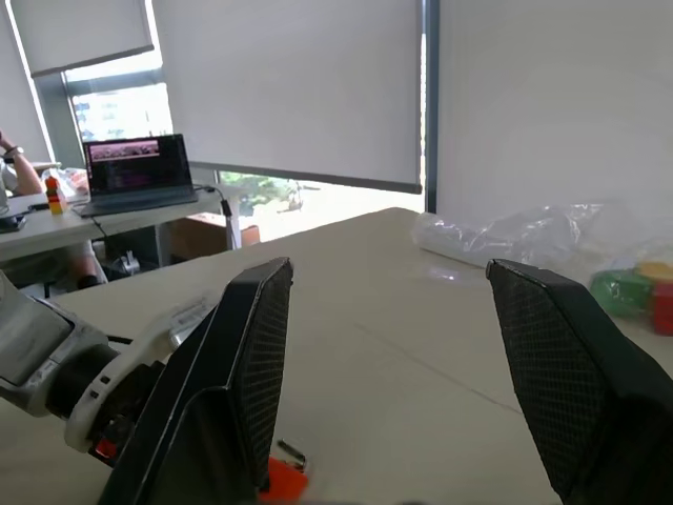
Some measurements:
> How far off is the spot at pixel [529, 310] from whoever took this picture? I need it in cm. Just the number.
8.1
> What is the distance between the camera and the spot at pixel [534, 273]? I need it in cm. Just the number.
8.5
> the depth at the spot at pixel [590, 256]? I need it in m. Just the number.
0.544
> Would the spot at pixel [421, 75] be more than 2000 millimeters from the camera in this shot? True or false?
False
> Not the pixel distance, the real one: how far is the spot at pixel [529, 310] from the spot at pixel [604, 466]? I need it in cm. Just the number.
2.8
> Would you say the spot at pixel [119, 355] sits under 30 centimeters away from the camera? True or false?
True
